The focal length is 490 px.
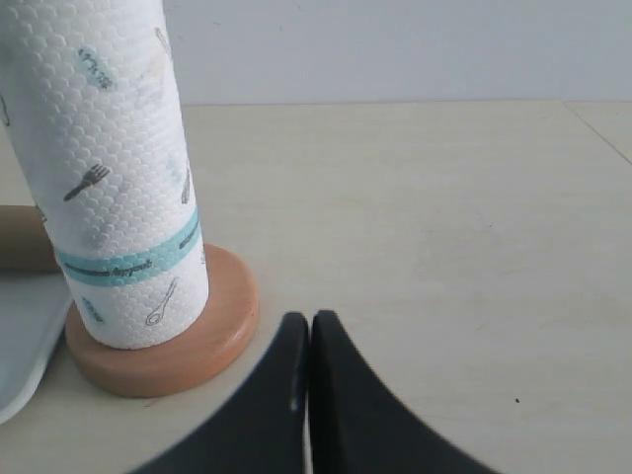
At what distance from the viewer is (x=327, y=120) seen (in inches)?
24.49

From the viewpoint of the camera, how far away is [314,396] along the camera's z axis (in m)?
0.10

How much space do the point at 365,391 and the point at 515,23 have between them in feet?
2.08

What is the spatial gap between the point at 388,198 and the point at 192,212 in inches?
9.66

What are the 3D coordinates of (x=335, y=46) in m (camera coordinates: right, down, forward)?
(0.026, -0.214, 0.621)

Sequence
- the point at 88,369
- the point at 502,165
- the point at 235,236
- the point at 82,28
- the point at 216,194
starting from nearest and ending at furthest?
1. the point at 82,28
2. the point at 88,369
3. the point at 235,236
4. the point at 216,194
5. the point at 502,165

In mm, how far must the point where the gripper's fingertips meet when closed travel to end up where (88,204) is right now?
153

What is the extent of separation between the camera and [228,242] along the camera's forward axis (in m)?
0.42

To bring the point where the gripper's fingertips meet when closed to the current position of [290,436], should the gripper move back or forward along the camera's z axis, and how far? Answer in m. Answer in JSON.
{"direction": "back", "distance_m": 0.053}

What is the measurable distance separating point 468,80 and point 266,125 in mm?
276

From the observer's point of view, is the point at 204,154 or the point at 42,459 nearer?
the point at 42,459

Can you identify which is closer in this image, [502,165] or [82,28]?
[82,28]

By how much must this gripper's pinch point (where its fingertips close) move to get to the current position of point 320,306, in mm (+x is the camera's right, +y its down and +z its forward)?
(5, 35, 237)

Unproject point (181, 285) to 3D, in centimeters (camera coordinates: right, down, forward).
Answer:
(-7.8, 4.1, 28.5)

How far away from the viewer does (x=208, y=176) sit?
513 millimetres

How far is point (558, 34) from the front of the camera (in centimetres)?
61.5

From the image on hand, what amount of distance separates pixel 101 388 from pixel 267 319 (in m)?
0.11

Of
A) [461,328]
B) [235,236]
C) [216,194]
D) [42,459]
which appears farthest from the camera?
[216,194]

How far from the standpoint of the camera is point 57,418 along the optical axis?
0.29 m

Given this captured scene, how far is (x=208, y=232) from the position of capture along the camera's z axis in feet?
1.42

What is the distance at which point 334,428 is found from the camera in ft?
0.23

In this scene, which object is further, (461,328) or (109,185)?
(461,328)

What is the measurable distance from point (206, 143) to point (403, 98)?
27.4 centimetres

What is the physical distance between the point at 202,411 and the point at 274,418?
0.792 feet

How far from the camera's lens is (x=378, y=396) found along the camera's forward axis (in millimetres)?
80

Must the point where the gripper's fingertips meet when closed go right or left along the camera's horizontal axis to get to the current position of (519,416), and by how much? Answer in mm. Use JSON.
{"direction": "right", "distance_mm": 119}

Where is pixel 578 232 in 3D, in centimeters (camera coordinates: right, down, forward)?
(22.8, 1.5, 42.5)
